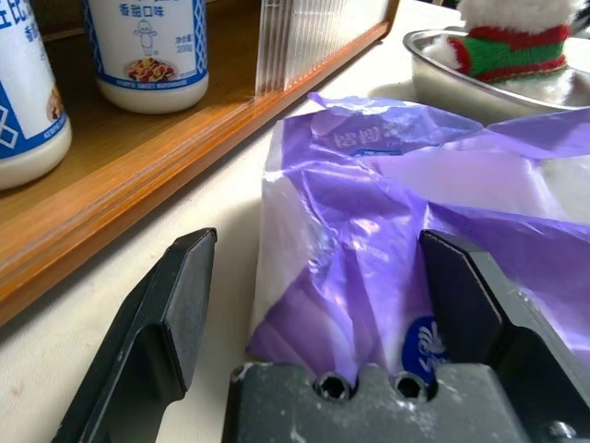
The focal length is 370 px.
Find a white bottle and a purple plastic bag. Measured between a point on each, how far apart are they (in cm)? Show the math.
White bottle: at (148, 43), depth ~ 17.3 cm
Purple plastic bag: at (363, 173), depth ~ 12.0 cm
Offset across the image ~ 11.6 cm
Depth offset = 17.3 - 12.0 = 5.3 cm
Total distance = sqrt(offset across the image**2 + depth offset**2) = sqrt(11.6**2 + 5.3**2) = 12.8 cm
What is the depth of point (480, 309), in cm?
7.8
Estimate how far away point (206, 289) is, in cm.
10.1
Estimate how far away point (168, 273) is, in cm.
8.0
